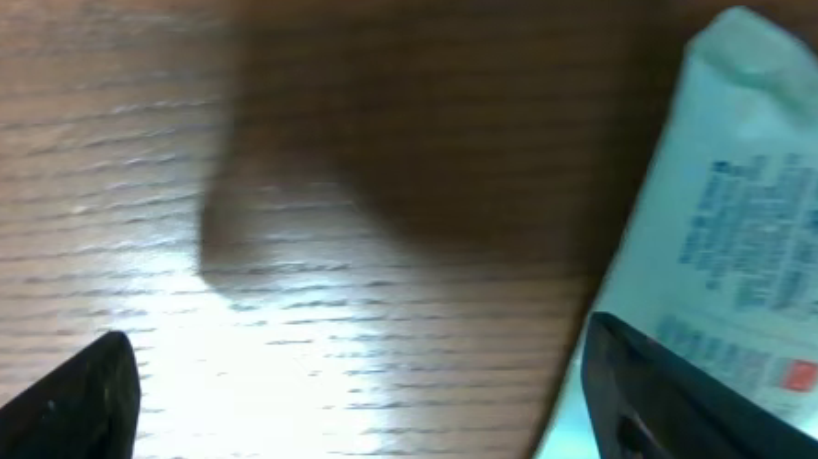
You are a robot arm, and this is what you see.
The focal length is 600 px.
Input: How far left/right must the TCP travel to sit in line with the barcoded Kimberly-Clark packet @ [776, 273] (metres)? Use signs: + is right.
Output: 0.074
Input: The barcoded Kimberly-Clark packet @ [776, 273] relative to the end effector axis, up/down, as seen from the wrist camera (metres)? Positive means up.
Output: 0.011
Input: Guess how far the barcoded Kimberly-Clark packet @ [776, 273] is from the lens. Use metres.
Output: 0.101
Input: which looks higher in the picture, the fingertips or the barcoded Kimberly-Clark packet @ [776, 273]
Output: the barcoded Kimberly-Clark packet @ [776, 273]
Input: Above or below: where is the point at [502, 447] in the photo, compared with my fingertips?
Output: below
